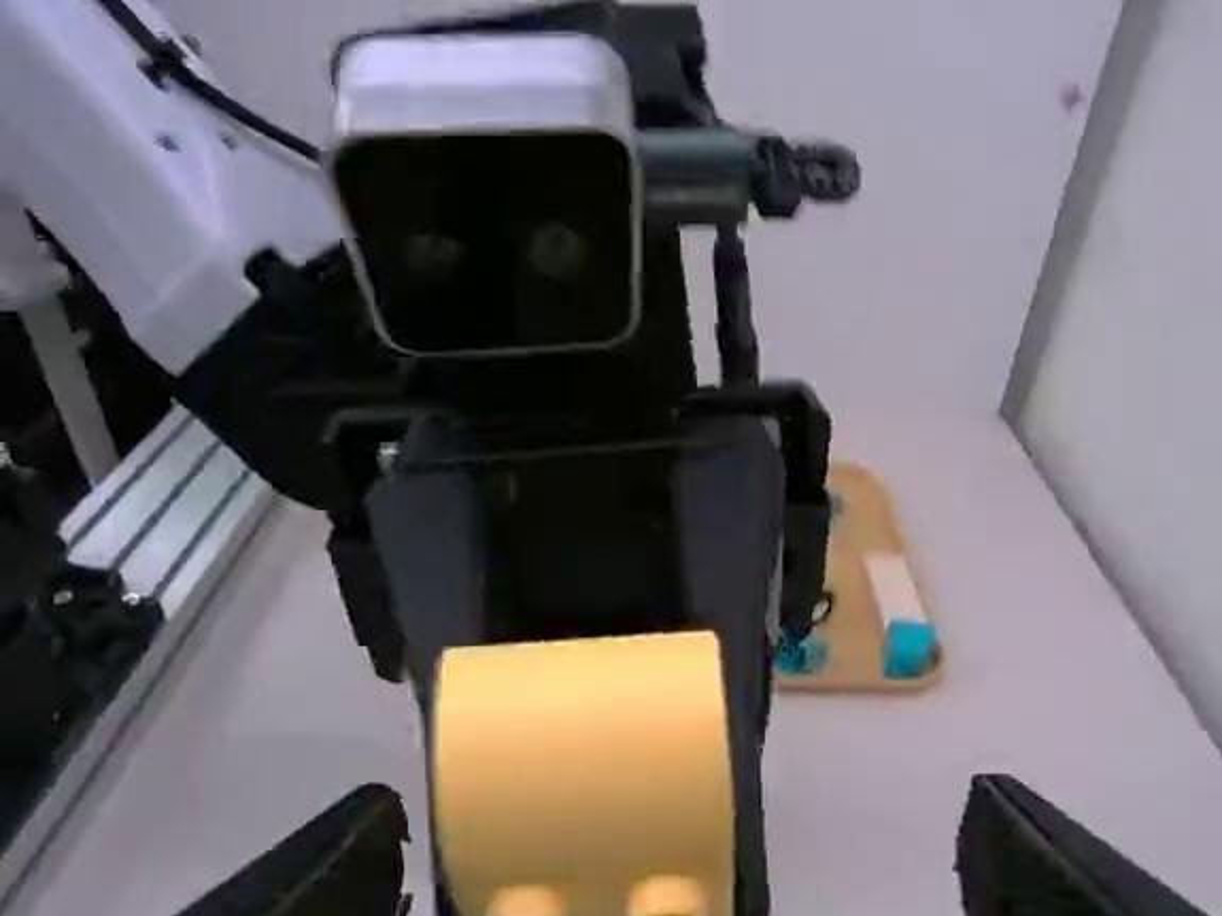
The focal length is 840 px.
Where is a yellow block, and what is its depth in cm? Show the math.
Position in the image: (583, 770)
Edge pixels: (438, 840), (731, 820)
Size in pixels = √((731 - 438)² + (840 - 820)²) = 294 px
Real size ≈ 3.0 cm
Depth = focal length · real size / size in pixels = 840 · 3.0 / 294 = 8.6 cm
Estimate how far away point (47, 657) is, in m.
0.43
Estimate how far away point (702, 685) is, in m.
0.09
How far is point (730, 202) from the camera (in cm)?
13.1
